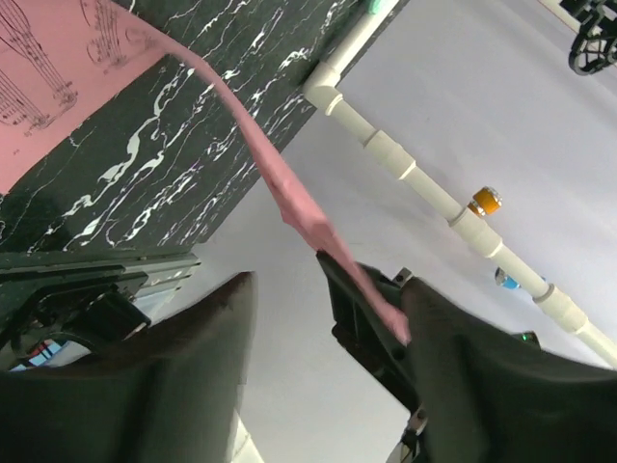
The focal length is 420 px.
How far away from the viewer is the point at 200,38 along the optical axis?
0.969 ft

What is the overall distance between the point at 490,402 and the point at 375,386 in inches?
26.88

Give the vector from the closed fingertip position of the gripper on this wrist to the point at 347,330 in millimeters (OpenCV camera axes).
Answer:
(22, 54, 158)

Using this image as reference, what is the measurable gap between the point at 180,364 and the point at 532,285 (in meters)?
0.535

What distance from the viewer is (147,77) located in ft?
0.922

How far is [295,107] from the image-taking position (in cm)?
58.8

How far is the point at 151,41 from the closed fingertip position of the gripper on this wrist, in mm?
201

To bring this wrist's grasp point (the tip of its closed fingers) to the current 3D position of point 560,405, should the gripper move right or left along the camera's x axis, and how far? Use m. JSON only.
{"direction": "right", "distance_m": 0.022}

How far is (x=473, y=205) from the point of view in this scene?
2.000 feet

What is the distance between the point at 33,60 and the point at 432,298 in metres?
0.212

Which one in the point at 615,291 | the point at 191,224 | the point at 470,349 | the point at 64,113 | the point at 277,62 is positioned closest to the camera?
the point at 470,349

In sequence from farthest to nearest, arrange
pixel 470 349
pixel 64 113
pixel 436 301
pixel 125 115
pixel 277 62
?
1. pixel 277 62
2. pixel 125 115
3. pixel 64 113
4. pixel 436 301
5. pixel 470 349

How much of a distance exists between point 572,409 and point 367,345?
25.8 centimetres

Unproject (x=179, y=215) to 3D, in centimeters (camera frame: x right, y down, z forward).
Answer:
(-15.5, -1.9, 51.5)

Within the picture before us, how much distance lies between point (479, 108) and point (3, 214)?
0.686m

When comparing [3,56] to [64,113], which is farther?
[64,113]

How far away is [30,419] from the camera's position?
0.046 metres

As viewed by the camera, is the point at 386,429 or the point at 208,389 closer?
the point at 208,389

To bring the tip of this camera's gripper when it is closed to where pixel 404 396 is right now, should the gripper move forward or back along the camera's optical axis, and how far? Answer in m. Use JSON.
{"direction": "forward", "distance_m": 0.133}

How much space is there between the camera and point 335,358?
27.92 inches

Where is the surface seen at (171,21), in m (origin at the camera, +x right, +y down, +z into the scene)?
(-0.084, -0.128, 0.260)

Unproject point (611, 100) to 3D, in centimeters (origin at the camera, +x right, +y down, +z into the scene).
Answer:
(52.6, -22.7, 68.6)

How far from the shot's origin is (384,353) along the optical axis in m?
0.286

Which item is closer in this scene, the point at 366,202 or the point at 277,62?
the point at 277,62

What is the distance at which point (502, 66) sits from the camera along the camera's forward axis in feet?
2.322

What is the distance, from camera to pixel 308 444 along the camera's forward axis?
2.337 feet

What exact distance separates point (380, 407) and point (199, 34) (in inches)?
24.76
